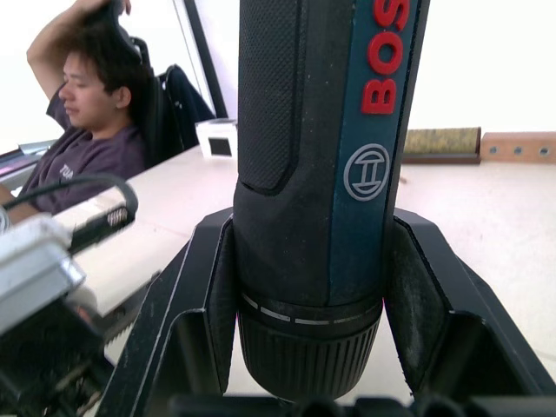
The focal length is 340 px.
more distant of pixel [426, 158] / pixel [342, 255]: pixel [426, 158]
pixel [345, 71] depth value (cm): 5.8
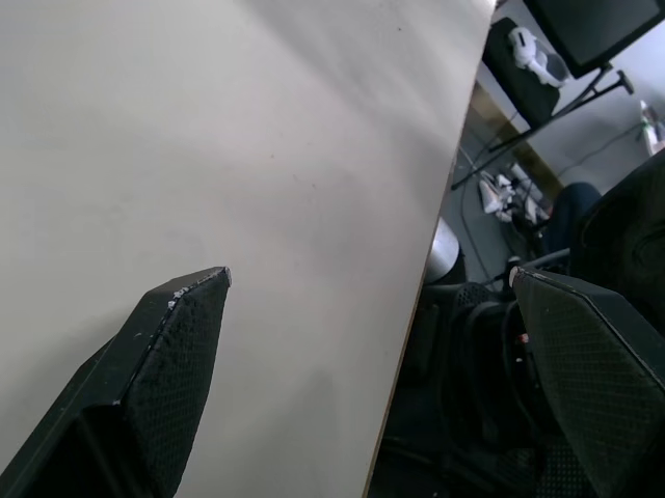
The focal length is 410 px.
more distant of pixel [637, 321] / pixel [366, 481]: pixel [366, 481]
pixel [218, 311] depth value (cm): 9.2
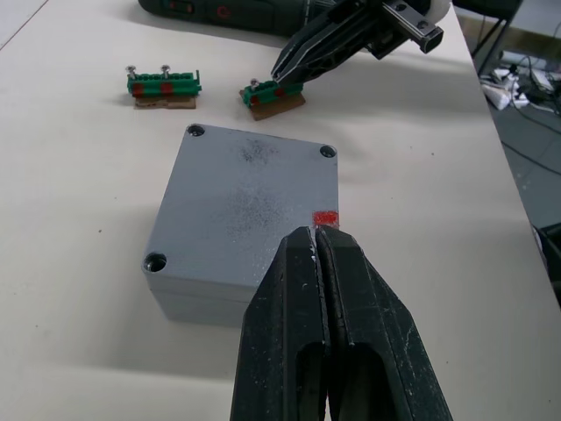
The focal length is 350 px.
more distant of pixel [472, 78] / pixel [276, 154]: pixel [472, 78]
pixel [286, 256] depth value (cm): 7.6
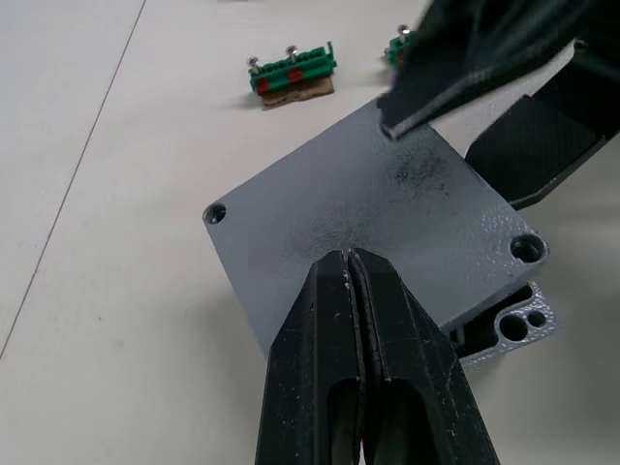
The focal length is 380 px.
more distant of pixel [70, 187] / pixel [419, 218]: pixel [70, 187]
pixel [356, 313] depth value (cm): 7.1
